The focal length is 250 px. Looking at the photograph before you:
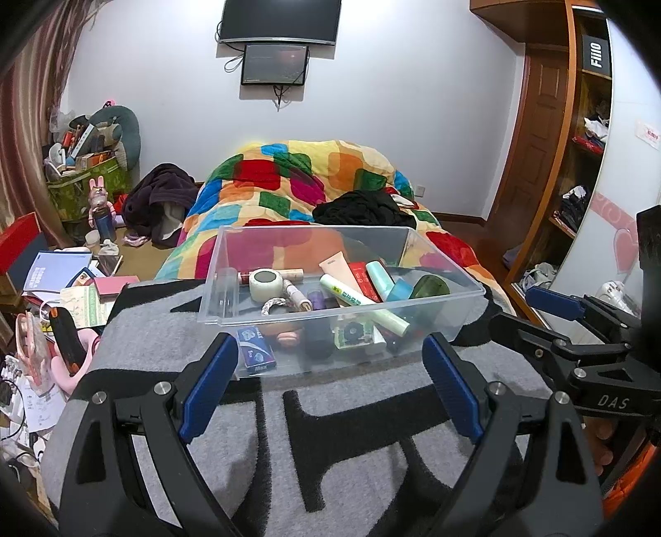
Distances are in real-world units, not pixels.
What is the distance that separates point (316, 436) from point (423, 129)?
204.2 centimetres

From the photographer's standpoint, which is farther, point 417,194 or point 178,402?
point 417,194

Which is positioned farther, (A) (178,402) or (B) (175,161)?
(B) (175,161)

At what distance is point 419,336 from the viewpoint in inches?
8.86

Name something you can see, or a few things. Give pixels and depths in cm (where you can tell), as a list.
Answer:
- gray blanket (350,412): 17.8 cm
- clear plastic bin (433,256)

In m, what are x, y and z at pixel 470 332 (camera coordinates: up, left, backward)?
(-0.081, -0.173, -0.274)

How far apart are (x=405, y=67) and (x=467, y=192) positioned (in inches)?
50.60

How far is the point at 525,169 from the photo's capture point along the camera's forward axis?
1.589 metres

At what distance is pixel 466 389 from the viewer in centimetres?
6.6

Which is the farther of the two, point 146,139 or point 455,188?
point 455,188

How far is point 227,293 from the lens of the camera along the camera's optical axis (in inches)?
10.50

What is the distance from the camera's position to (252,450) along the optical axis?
0.139m

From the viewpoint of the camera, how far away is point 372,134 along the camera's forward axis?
5.362 feet

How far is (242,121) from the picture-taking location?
1393 mm

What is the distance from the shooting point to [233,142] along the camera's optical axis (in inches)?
57.66

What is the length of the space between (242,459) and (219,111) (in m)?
1.767

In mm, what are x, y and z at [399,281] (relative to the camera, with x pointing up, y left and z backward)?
(-17, -76, -276)

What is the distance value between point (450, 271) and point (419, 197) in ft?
6.499
